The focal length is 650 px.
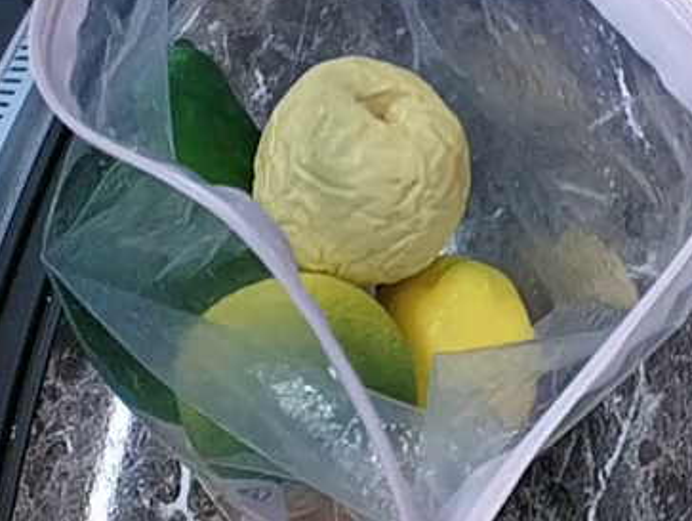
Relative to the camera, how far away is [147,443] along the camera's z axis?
1.151 feet

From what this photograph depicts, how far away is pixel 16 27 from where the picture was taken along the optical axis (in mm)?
459

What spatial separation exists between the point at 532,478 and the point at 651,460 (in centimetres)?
7.8

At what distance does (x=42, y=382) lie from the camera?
0.360m

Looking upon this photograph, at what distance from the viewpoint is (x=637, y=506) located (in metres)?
0.346

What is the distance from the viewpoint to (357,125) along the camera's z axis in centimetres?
18.0

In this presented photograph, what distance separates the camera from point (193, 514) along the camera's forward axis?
13.30 inches

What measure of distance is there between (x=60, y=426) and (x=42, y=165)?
0.175 meters

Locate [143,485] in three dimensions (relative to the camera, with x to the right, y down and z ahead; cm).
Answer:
(-11.5, 12.5, 34.2)

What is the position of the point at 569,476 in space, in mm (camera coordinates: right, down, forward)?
(128, 128, 353)

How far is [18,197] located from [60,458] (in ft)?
0.570

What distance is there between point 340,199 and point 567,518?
0.265 m

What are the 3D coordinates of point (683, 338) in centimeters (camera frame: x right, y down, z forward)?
(22.1, 5.4, 38.9)

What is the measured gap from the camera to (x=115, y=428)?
0.353 meters

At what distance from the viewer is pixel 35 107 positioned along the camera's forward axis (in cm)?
43.1

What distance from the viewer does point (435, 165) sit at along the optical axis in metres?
0.182
